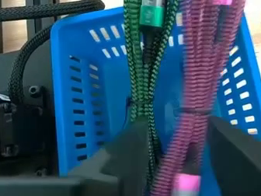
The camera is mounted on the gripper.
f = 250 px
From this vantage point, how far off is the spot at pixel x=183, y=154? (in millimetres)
102 millimetres
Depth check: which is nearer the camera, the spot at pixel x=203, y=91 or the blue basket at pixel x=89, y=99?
The spot at pixel x=203, y=91
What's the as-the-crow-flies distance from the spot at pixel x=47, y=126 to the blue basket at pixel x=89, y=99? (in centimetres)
3.4 centimetres
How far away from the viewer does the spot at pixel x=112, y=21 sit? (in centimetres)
16.2 centimetres
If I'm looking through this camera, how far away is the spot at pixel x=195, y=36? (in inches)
4.1 inches
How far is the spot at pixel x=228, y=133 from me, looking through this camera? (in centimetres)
8.4 centimetres
